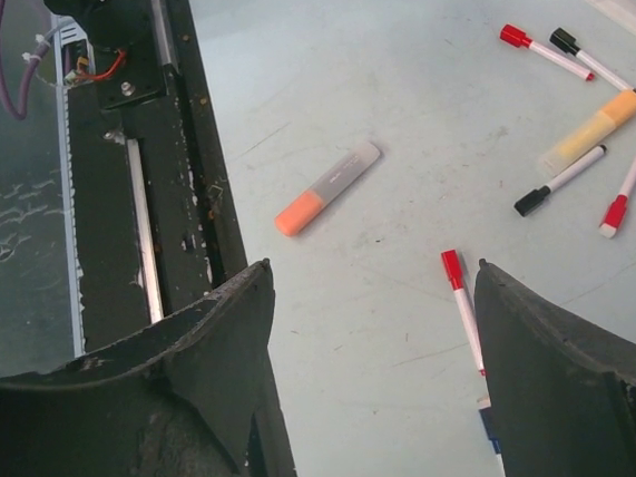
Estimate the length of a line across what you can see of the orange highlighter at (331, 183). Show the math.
Actual span ≈ 11.8 cm
Edge pixels: (281, 230), (373, 146)
Apparent span = √((373 - 281)² + (230 - 146)²) = 125 px
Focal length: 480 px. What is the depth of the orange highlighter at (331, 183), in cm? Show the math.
Distance from the camera = focal length × actual span / apparent span = 480 × 11.8 / 125 = 45.3 cm
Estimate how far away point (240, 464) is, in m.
0.11
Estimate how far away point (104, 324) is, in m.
0.42
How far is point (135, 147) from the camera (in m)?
0.49
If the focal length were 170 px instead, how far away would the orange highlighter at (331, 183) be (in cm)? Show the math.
Distance from the camera = focal length × actual span / apparent span = 170 × 11.8 / 125 = 16.0 cm
